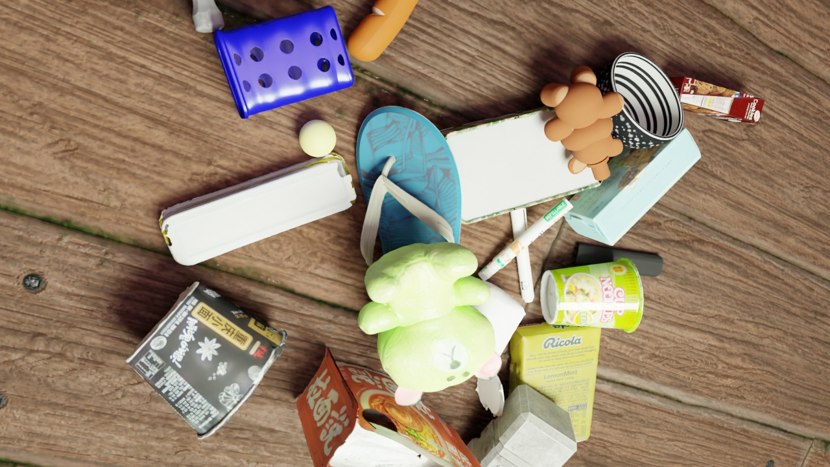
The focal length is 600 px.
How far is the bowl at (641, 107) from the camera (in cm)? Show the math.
Edges: (626, 52), (655, 146)
Real size ≈ 12.4 cm
Size in pixels = √((655 - 626)² + (146 - 52)²) = 98 px
Distance = focal length · real size / size in pixels = 600 · 12.4 / 98 = 75.9 cm
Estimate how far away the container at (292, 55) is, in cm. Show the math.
Edges: (226, 77), (344, 41)
Real size ≈ 12.5 cm
Size in pixels = √((344 - 226)² + (77 - 41)²) = 123 px
Distance = focal length · real size / size in pixels = 600 · 12.5 / 123 = 61.0 cm
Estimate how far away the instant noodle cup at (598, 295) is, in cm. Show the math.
Edges: (540, 295), (643, 295)
Real size ≈ 13.6 cm
Size in pixels = 643 - 540 = 103 px
Distance = focal length · real size / size in pixels = 600 · 13.6 / 103 = 79.2 cm
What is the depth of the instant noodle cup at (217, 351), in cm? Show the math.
Edges: (286, 332), (198, 436)
Real size ≈ 14.2 cm
Size in pixels = √((286 - 198)² + (436 - 332)²) = 136 px
Distance = focal length · real size / size in pixels = 600 · 14.2 / 136 = 62.6 cm
